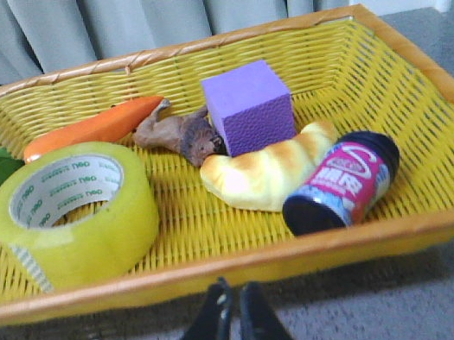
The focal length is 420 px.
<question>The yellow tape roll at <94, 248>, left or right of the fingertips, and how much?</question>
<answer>Left by 0.086 m.</answer>
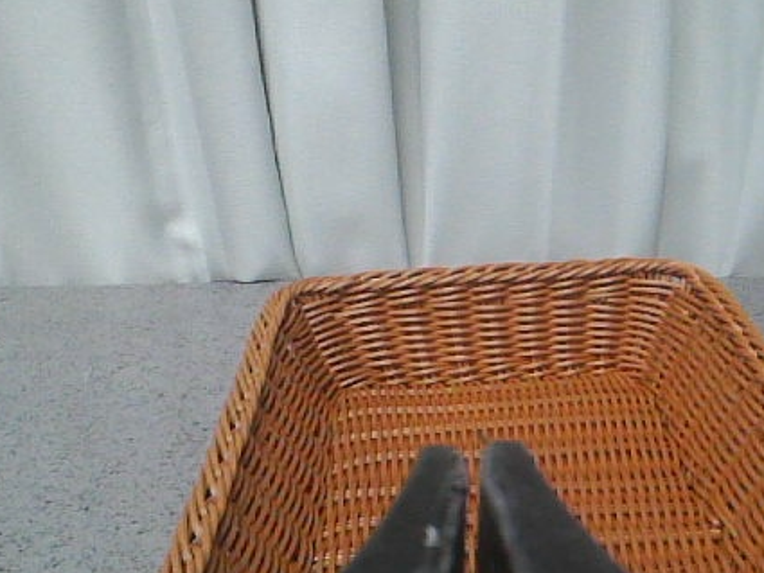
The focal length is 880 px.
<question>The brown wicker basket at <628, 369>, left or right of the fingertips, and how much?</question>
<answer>Right by 0.096 m.</answer>
